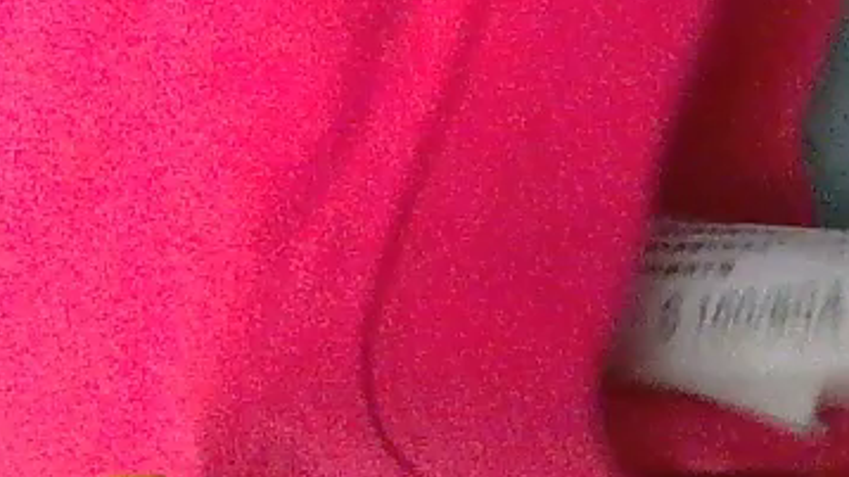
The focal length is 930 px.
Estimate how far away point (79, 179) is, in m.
0.120
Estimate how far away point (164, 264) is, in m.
0.115
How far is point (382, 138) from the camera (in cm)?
9.4
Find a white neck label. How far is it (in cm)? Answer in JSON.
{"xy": [776, 316], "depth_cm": 6.9}
